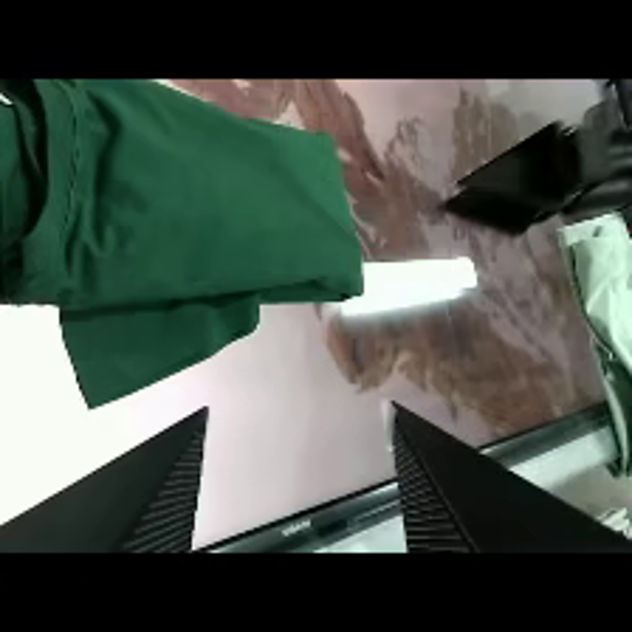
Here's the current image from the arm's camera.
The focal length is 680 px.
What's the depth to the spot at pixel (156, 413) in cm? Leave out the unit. 46.0
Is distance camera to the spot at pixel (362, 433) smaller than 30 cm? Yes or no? No
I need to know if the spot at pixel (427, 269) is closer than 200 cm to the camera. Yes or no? Yes
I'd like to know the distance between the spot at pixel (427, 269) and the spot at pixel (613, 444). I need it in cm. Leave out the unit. 38.3
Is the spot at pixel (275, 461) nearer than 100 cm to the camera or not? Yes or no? Yes
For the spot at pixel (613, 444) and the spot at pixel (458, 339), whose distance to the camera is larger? spot at pixel (613, 444)
